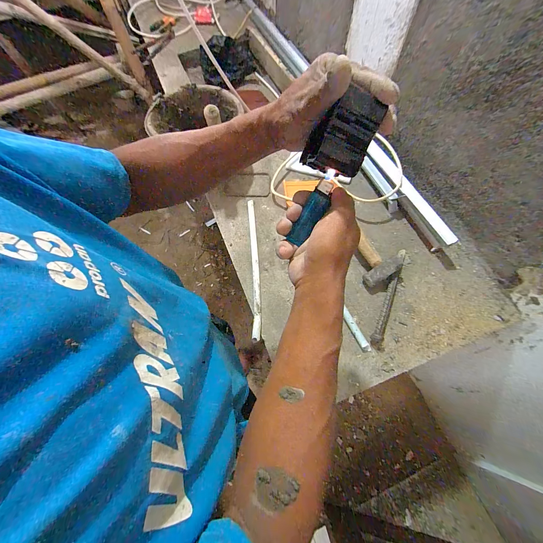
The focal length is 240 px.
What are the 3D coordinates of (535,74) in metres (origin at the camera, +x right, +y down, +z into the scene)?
(0.430, -0.320, 0.393)

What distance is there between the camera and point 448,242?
574 millimetres

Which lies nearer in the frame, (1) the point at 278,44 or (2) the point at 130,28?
(1) the point at 278,44

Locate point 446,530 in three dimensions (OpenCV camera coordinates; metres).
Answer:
(0.584, 0.864, 0.804)

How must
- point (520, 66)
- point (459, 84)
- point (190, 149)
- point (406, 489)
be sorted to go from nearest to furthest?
point (190, 149)
point (520, 66)
point (459, 84)
point (406, 489)

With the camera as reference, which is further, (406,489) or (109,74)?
(109,74)

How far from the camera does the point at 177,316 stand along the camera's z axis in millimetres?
310

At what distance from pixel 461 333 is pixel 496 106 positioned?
0.459m

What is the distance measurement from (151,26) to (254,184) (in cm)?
103.6

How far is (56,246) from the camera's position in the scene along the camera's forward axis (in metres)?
0.183

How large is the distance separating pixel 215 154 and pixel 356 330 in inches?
17.86

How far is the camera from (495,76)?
0.441 m

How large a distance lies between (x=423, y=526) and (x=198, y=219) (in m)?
1.685

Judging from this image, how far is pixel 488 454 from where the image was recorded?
2.588 feet

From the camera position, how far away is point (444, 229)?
582 millimetres

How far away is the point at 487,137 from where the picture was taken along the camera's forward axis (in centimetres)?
48.7

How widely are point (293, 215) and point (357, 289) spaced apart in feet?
1.252

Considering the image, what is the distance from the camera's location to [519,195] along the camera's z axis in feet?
1.558

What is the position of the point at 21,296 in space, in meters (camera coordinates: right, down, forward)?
(-0.146, 0.015, 0.141)

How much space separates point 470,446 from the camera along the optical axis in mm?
832

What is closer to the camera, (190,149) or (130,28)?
(190,149)

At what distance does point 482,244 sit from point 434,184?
7.63 inches

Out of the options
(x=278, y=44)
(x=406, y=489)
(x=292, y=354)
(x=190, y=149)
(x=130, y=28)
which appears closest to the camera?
(x=292, y=354)
